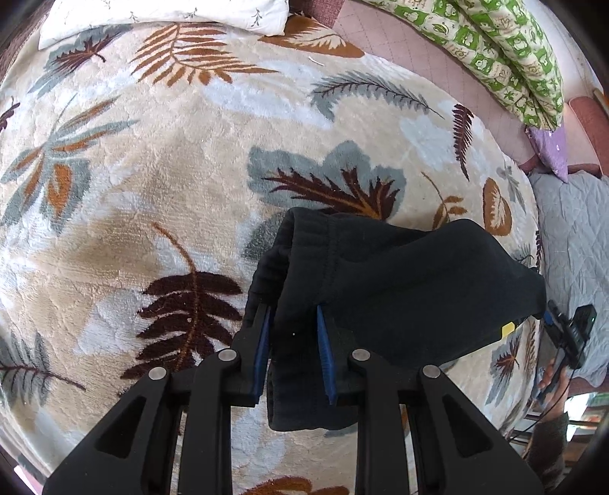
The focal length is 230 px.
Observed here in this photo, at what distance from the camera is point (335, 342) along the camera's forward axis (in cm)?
8.7

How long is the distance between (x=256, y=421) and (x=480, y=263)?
9.67 inches

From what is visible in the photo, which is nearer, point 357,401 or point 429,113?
point 357,401

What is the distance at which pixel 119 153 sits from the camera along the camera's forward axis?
12.8 cm

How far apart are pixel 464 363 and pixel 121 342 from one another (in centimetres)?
33.0

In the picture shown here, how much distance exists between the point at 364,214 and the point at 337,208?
0.025 m

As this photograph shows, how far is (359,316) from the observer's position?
14.5 centimetres

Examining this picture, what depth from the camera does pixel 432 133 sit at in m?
0.254

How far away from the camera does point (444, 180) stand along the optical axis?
0.237 metres

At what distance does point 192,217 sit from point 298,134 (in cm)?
11.3

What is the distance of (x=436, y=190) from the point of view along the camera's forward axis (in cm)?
22.7

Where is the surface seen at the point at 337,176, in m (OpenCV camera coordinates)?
(0.036, -0.061, 0.186)

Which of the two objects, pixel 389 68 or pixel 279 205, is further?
pixel 389 68

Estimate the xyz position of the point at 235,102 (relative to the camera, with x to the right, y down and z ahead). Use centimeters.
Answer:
(-5.0, -12.7, 17.0)

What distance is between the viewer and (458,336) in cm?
16.5

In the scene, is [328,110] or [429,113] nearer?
[328,110]

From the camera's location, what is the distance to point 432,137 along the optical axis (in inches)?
9.94

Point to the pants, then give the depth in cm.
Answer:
(380, 274), 14.8 cm
